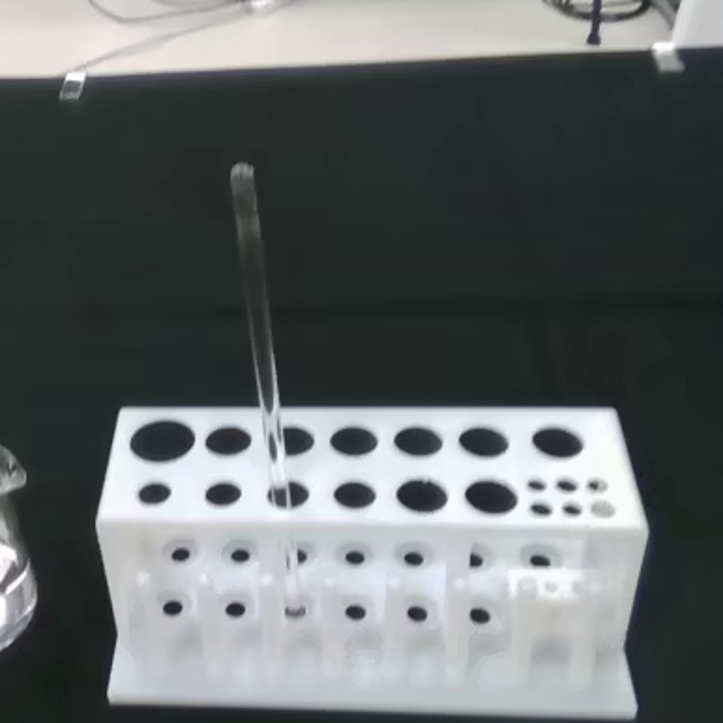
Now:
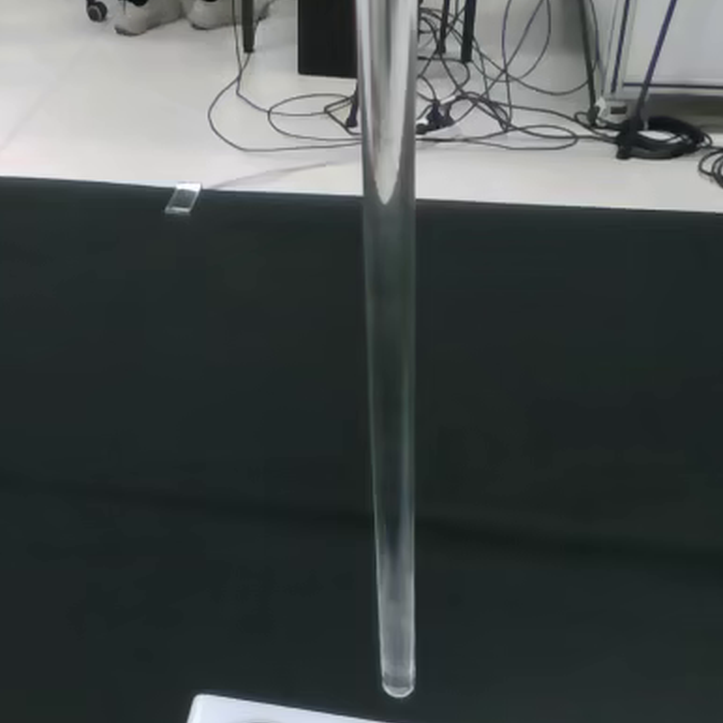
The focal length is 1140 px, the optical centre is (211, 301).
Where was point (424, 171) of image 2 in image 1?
[292, 27]
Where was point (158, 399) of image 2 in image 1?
[73, 246]
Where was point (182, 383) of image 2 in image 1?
[90, 232]
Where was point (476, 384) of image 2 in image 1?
[310, 208]
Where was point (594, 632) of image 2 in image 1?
[388, 362]
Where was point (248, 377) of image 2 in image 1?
[140, 222]
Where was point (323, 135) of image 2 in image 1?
out of view
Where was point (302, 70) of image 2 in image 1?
out of view
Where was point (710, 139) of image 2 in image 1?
out of view
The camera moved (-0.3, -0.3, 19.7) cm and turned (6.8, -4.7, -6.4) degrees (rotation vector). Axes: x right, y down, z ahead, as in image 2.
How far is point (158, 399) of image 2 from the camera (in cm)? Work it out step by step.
Same point in image 1: (73, 246)
Lens distortion: small
Corrected for the turn = (73, 246) rotated by (-6.8, 4.7, 6.4) degrees = (166, 371)
Parallax in y = 371 - 399 = -28 px
Pixels from centre = 371 - 301 = 70 px
Depth = (focal length * move down - pixels from centre * move ahead) / parallax = (1140 * (-0.3) - 70 * 19.7) / (-28) = (-342 - 1379) / (-28) = -1721 / (-28) = 61.5 cm
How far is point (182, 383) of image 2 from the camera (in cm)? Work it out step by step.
Same point in image 1: (90, 232)
Lens distortion: small
Corrected for the turn = (90, 232) rotated by (-6.8, 4.7, 6.4) degrees = (185, 359)
Parallax in y = 359 - 383 = -24 px
Pixels from centre = 359 - 301 = 58 px
Depth = (focal length * move down - pixels from centre * move ahead) / parallax = (1140 * (-0.3) - 58 * 19.7) / (-24) = (-342 - 1142.6) / (-24) = -1484.6 / (-24) = 61.9 cm
